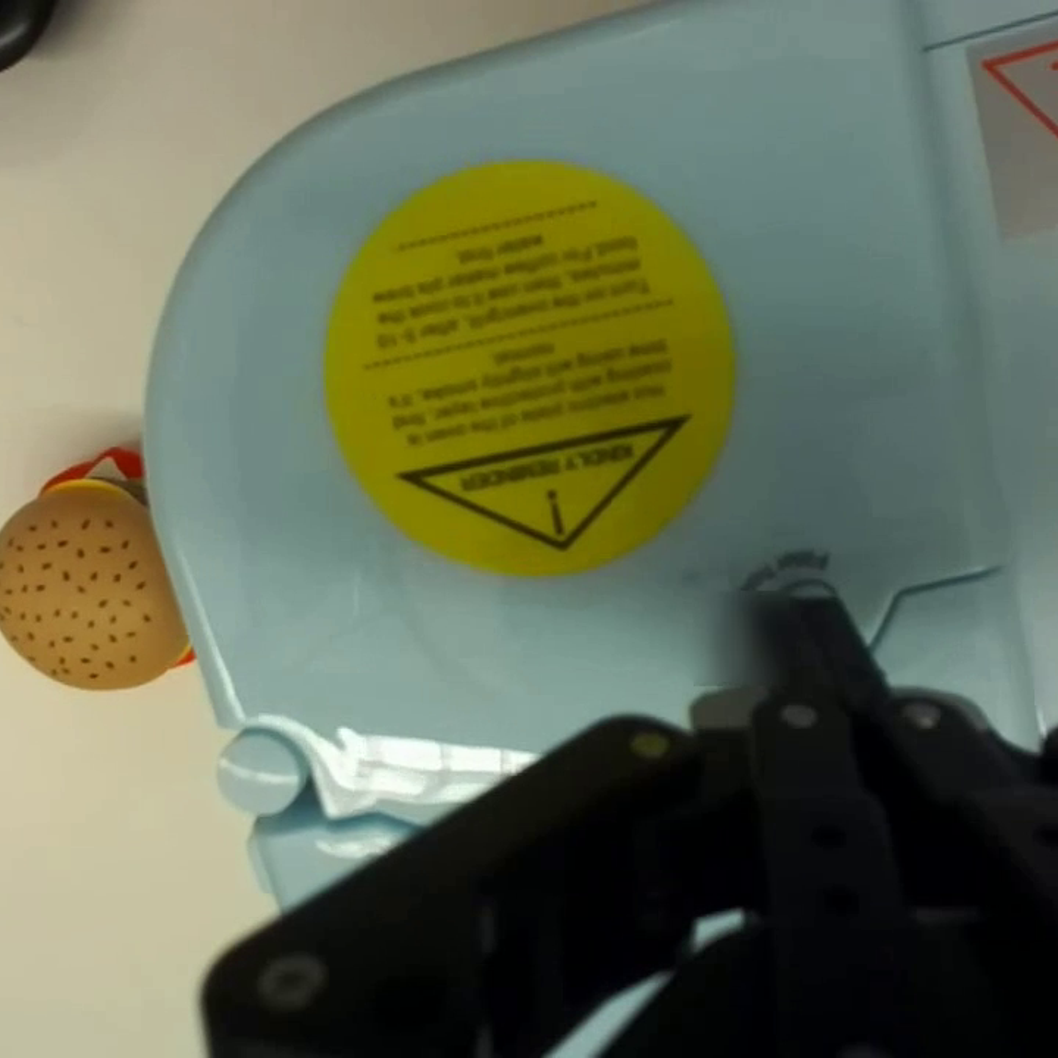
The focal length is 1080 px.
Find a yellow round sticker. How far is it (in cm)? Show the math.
Pixel: (529, 368)
Edges: (529, 162), (529, 576)
Size in pixels = 576 - 162 = 414 px
Actual size: about 6.5 cm
Depth = focal length * actual size / size in pixels = 1080 * 6.5 / 414 = 17.0 cm
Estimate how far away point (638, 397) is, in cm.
16.9
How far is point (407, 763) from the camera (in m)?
0.187
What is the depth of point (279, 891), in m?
0.195
